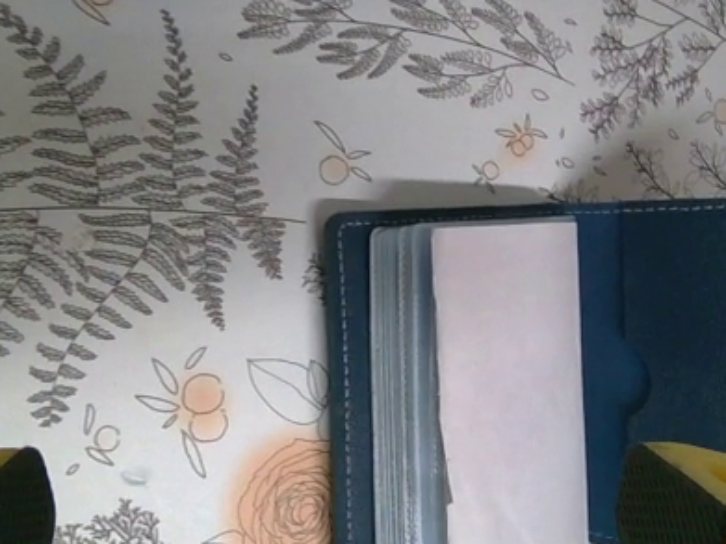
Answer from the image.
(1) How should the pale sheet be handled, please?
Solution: Gently, without creasing or tearing it.
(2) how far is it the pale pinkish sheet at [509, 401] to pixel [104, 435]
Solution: about 10.3 cm
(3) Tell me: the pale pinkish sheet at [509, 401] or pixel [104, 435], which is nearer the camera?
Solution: pixel [104, 435]
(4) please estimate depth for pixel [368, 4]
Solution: about 19.4 cm
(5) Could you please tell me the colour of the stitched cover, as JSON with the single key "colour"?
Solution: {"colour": "blue"}
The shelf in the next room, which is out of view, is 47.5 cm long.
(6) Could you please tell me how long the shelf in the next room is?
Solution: The shelf in the next room is 47.5 cm long.
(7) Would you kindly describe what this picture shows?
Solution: An open blue stitched holder with clear sleeves and a pale pinkish sheet lies on a white surface printed with ferns and orange-tinted flowers, with parts of a black and yellow gripper at the lower edges.
